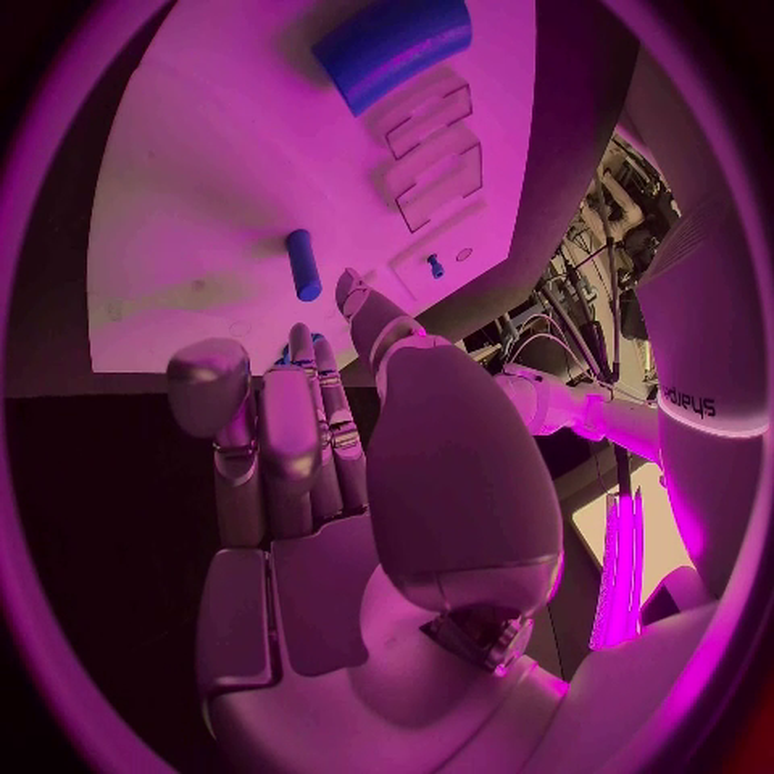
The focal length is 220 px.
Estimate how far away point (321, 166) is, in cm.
9.9
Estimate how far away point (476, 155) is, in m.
0.103
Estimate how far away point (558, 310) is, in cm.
53.1
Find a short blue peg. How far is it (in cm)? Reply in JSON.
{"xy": [303, 263], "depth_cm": 11.7}
